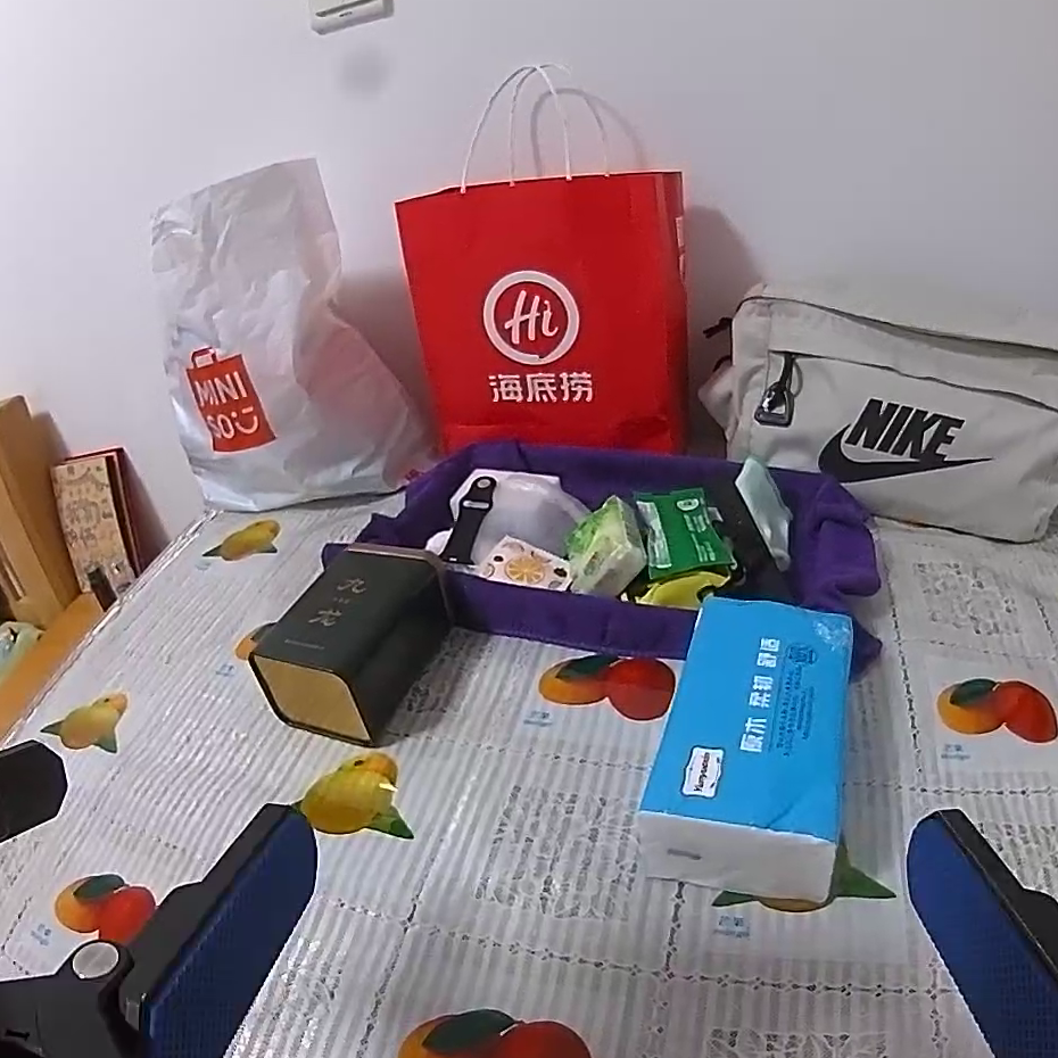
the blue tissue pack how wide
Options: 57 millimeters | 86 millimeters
86 millimeters
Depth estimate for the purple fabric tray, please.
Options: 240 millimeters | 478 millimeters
478 millimeters
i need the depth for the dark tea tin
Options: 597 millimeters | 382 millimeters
382 millimeters
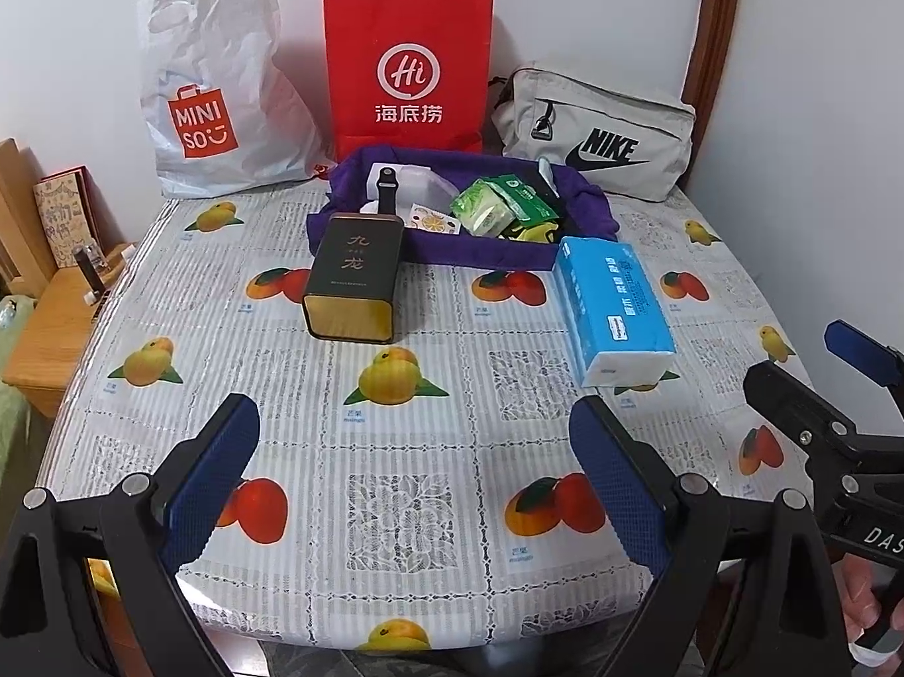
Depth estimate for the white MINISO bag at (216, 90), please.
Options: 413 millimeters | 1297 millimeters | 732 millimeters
413 millimeters
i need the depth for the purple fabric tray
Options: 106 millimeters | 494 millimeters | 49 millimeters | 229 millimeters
494 millimeters
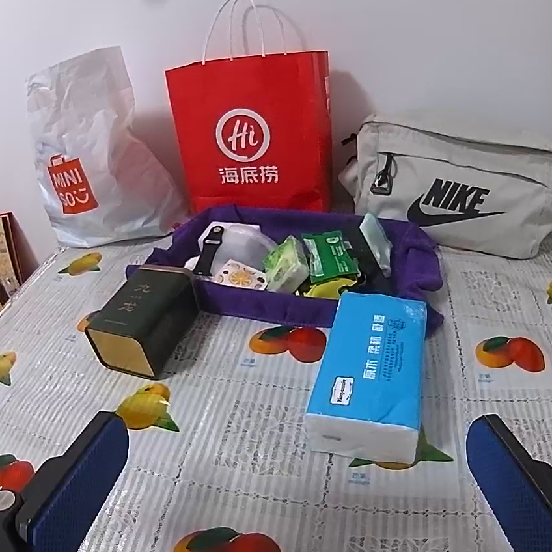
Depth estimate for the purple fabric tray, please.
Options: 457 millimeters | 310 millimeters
457 millimeters
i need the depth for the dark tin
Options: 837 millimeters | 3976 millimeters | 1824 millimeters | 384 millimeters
384 millimeters
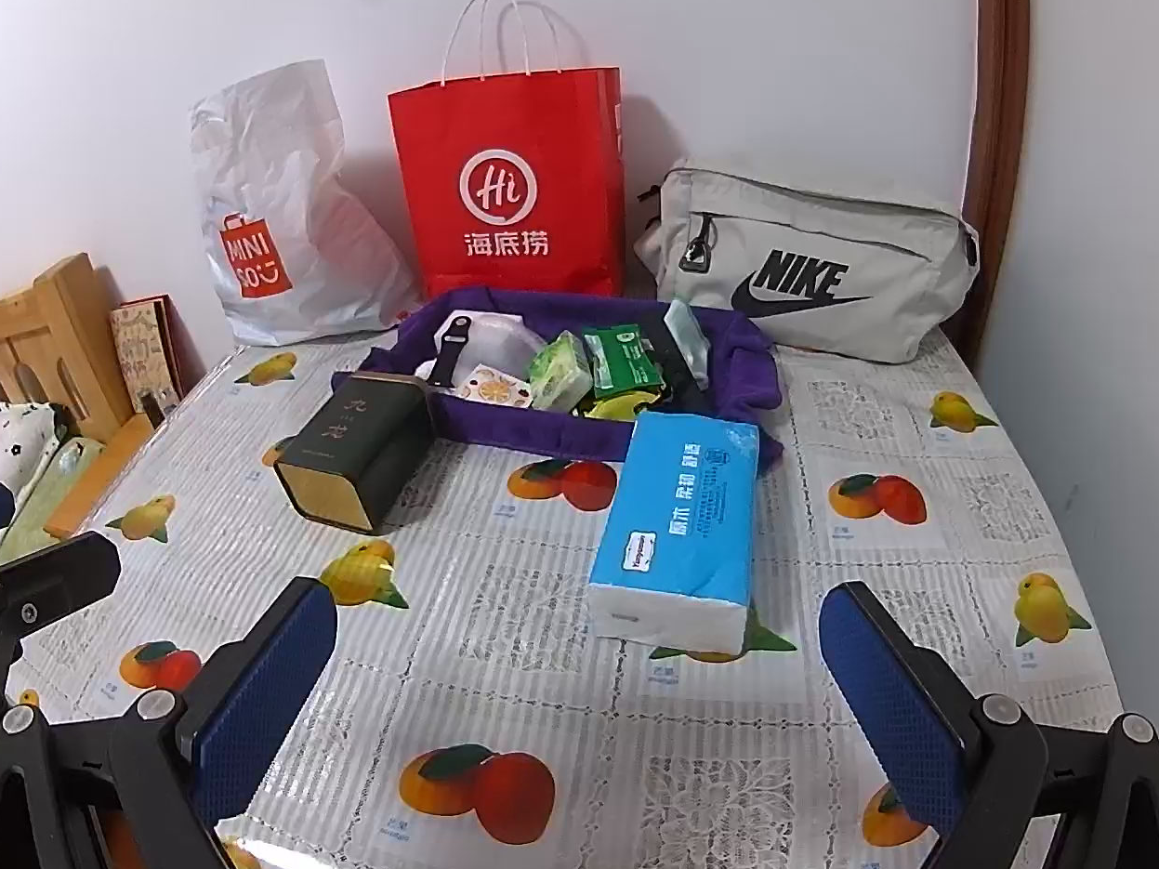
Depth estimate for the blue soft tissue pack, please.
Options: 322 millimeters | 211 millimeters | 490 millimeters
322 millimeters
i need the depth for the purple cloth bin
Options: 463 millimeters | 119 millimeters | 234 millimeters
463 millimeters
